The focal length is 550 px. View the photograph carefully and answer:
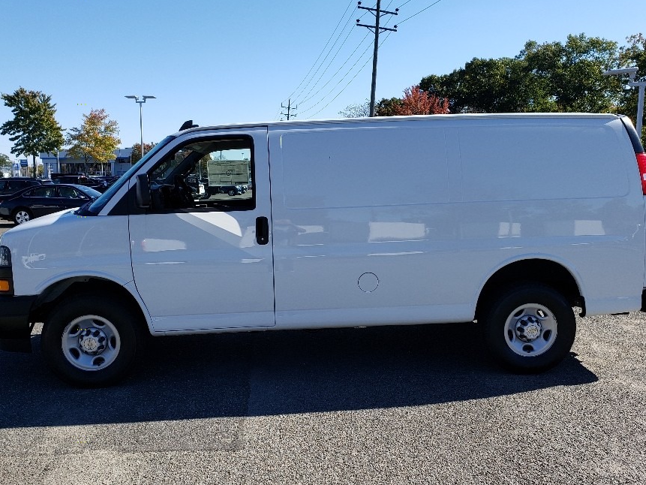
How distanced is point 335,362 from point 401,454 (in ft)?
5.81

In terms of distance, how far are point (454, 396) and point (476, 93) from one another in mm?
56919

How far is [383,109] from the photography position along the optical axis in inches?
2194

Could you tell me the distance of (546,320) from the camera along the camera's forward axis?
15.9 feet

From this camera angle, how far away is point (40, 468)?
11.1 ft

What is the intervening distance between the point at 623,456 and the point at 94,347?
4.01m

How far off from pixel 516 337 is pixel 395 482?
2.18m

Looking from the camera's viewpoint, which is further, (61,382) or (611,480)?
(61,382)

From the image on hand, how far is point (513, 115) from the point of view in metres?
4.84

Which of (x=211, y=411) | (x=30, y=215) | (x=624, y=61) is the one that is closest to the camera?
(x=211, y=411)

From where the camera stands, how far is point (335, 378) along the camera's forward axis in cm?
481

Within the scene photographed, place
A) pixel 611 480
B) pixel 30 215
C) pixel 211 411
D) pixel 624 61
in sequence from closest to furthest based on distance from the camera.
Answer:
1. pixel 611 480
2. pixel 211 411
3. pixel 30 215
4. pixel 624 61

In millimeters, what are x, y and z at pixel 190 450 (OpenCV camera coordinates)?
(-874, 1368, 3591)

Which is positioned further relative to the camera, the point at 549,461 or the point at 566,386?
the point at 566,386

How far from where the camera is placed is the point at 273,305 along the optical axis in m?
4.62

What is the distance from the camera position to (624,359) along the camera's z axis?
530 cm

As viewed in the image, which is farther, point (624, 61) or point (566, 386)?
point (624, 61)

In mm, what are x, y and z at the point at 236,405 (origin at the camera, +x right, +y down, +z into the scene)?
(-676, 1275, 4277)

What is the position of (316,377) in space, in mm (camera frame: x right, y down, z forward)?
(-61, 1190, 4853)

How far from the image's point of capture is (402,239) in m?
4.63

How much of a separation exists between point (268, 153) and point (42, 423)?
8.84ft

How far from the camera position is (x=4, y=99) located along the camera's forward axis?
2064 inches

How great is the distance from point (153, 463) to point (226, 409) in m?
0.85
